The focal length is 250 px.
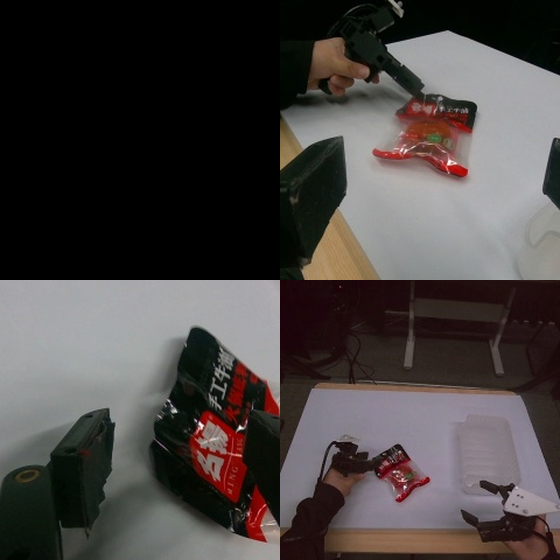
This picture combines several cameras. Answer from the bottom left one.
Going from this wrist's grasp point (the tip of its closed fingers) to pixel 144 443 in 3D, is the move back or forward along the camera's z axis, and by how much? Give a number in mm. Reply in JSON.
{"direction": "forward", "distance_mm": 20}

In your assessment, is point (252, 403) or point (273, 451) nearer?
point (273, 451)

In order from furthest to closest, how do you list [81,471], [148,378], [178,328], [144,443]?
[178,328] > [148,378] > [144,443] > [81,471]

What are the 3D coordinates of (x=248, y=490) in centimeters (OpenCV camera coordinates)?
(5.2, 3.4, 11.8)

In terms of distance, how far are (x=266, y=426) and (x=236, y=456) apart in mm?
45

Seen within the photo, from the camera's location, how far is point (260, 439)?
0.086m

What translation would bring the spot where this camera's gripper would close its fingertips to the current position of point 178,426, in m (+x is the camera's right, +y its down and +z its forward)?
(0.002, -0.004, 0.009)

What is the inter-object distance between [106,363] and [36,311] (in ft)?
0.167

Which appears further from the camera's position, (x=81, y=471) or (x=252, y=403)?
(x=252, y=403)

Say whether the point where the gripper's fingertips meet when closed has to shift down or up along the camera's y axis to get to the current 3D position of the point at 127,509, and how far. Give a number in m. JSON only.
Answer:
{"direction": "down", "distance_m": 0.033}

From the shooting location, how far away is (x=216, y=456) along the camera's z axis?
0.121 m

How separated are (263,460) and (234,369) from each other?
84 mm

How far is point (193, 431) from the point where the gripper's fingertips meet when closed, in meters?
0.014

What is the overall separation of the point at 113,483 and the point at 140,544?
0.029 m

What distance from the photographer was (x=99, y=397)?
0.452ft

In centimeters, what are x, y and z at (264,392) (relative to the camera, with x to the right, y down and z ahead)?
(7.9, -1.7, 15.5)

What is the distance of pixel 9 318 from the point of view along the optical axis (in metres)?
0.144

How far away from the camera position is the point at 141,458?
0.128m

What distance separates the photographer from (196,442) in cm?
12.1

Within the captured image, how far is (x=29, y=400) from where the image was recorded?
126mm

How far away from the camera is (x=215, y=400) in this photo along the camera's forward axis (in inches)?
5.38

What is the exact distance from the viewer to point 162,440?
0.385 ft

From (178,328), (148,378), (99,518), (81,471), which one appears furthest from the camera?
(178,328)

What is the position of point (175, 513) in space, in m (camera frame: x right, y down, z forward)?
(0.017, 0.045, 0.120)

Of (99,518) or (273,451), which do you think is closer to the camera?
(273,451)

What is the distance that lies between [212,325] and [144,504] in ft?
0.497
